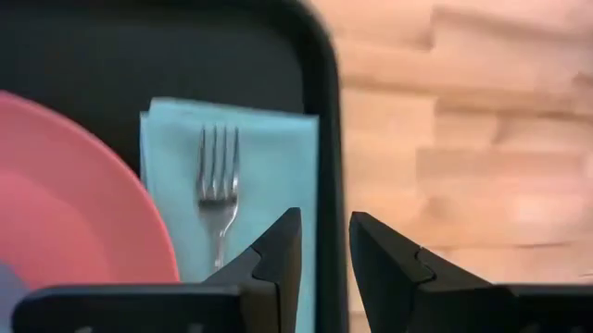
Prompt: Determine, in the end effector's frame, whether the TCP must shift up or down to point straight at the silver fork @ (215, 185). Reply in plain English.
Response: You'd move down.

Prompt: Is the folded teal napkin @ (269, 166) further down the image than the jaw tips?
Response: No.

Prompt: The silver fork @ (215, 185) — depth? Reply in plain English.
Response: The depth is 8.0 inches.

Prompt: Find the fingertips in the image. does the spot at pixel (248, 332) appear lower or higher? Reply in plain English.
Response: The spot at pixel (248, 332) is lower in the image.

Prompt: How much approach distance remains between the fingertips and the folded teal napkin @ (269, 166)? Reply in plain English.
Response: 4.1 inches.

